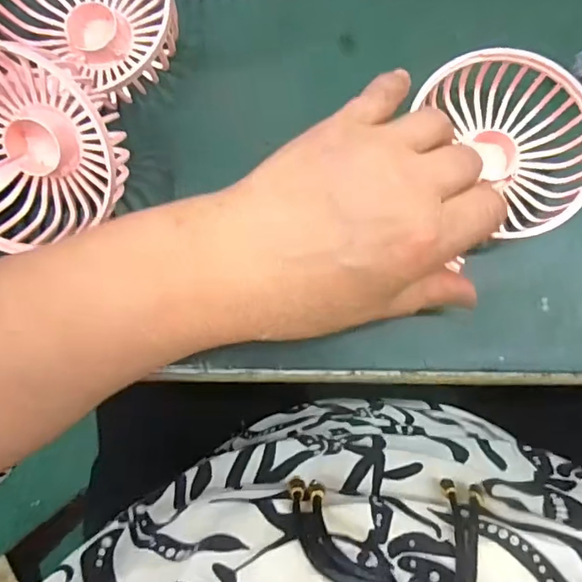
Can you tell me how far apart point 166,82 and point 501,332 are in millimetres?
216

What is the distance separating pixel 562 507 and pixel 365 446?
0.398 feet

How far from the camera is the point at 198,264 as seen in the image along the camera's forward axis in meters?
0.189

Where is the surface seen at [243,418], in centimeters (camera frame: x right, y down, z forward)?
(-4.3, 11.7, 49.4)

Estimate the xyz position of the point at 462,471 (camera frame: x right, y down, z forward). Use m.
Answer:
(0.107, 0.112, 0.326)

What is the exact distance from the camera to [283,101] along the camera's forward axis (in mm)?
269

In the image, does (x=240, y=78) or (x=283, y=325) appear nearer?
(x=283, y=325)

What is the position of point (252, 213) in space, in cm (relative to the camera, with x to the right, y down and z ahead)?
(-1.4, -2.9, 19.3)

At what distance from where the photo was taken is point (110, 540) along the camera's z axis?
26.6cm

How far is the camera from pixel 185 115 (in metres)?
0.271

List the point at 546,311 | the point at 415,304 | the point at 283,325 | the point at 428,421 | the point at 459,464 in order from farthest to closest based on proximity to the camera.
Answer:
the point at 428,421, the point at 459,464, the point at 546,311, the point at 415,304, the point at 283,325

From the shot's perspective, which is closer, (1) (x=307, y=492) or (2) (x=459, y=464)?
(1) (x=307, y=492)

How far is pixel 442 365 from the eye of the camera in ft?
0.840

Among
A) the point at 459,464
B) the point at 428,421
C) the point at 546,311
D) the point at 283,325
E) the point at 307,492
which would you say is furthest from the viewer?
the point at 428,421

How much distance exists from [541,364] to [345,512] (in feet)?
0.410

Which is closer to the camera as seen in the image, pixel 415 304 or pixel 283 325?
pixel 283 325

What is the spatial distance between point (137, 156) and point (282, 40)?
0.100 meters

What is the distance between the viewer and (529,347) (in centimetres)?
25.6

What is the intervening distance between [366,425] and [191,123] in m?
0.260

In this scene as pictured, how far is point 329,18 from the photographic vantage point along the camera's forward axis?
0.893ft

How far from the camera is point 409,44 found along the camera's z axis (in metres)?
0.270

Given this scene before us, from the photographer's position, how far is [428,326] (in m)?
0.262

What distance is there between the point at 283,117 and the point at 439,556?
232 mm
